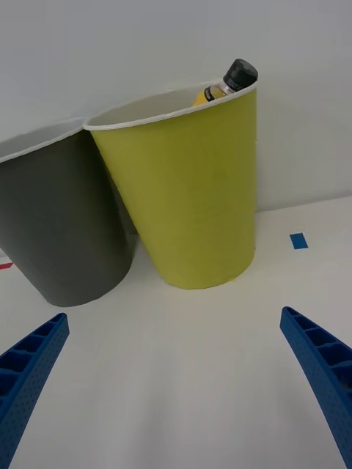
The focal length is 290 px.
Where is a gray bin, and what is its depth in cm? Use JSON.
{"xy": [59, 214], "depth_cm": 34.5}
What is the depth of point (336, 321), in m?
0.302
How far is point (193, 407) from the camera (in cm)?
26.4
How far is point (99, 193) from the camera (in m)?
0.381
